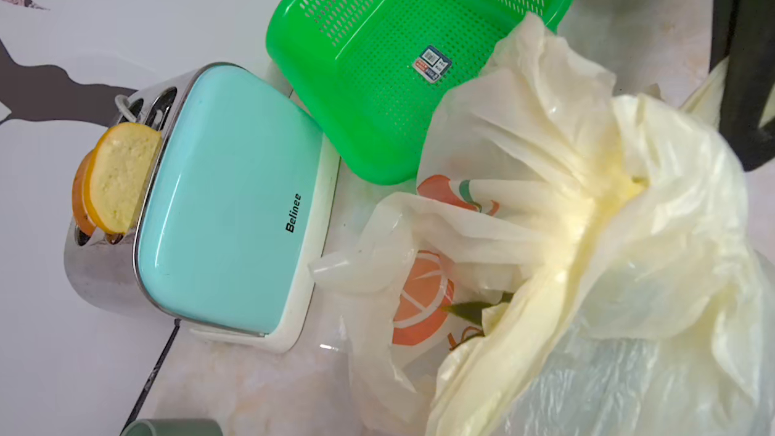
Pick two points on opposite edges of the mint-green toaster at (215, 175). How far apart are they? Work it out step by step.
Physical span ≈ 23.8 cm
Opposite edges: (175, 316), (245, 70)
Apparent span = √((245 - 175)² + (316 - 70)²) = 256 px
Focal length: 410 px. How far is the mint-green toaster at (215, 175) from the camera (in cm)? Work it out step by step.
Distance from the camera = focal length × physical span / apparent span = 410 × 23.8 / 256 = 38.1 cm
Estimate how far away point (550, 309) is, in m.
0.09
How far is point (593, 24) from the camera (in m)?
0.43
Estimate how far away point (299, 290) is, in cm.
46.8
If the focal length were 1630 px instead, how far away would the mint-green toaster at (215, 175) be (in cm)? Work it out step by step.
Distance from the camera = focal length × physical span / apparent span = 1630 × 23.8 / 256 = 151.5 cm
